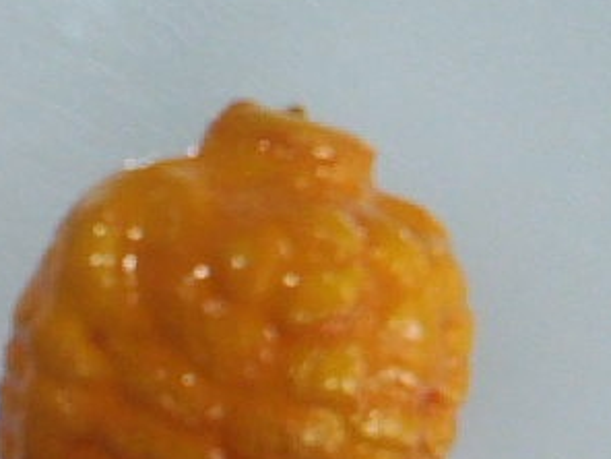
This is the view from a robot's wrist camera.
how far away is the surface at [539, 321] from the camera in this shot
About 23.5 centimeters from the camera.

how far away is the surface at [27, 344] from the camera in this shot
About 9.0 centimeters from the camera.

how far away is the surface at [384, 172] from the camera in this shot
About 24.1 centimeters from the camera.

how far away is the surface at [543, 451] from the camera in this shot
About 22.9 centimeters from the camera.

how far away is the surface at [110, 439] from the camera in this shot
About 8.5 centimeters from the camera.

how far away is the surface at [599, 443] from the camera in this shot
About 23.0 centimeters from the camera.

